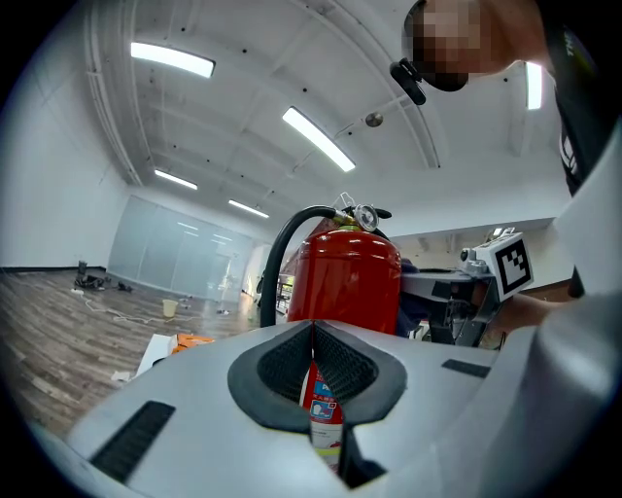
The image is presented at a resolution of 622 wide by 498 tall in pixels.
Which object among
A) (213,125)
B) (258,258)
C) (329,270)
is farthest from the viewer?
(258,258)

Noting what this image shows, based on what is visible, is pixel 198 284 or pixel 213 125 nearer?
pixel 213 125

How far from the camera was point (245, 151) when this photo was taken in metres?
2.937

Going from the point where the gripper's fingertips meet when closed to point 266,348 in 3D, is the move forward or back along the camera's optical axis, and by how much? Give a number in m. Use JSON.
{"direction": "back", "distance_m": 0.044}

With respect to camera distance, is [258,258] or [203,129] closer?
[203,129]

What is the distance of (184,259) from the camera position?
136.71 inches

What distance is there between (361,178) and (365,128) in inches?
50.14

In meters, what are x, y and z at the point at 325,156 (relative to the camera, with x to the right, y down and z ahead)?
(0.279, -1.979, 2.839)

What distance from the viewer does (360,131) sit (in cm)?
211.1

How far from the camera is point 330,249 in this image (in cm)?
13.9

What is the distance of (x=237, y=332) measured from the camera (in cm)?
229.9

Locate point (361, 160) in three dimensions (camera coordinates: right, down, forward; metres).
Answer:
(1.025, -1.834, 2.731)

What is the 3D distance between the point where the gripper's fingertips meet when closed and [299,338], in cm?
2.8

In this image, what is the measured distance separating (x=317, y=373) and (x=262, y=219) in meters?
5.822

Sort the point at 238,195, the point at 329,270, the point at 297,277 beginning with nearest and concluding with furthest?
1. the point at 329,270
2. the point at 297,277
3. the point at 238,195

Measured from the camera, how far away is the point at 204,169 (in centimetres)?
336.3

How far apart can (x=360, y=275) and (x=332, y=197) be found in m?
4.038

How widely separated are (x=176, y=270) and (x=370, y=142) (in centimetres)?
563.3

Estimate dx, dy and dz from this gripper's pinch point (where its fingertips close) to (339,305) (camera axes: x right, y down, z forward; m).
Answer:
(0.018, 0.001, 0.022)

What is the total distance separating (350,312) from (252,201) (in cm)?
545.8

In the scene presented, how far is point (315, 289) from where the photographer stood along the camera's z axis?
0.135m

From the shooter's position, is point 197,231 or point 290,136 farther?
point 197,231

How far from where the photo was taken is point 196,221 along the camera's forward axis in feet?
12.782

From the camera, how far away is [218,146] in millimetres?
2766

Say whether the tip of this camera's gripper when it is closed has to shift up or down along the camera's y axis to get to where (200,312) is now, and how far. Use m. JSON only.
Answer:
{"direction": "down", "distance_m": 1.361}

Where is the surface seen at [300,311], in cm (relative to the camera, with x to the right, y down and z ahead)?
(-1.1, 6.4, 14.1)

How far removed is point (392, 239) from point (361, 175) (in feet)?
5.386
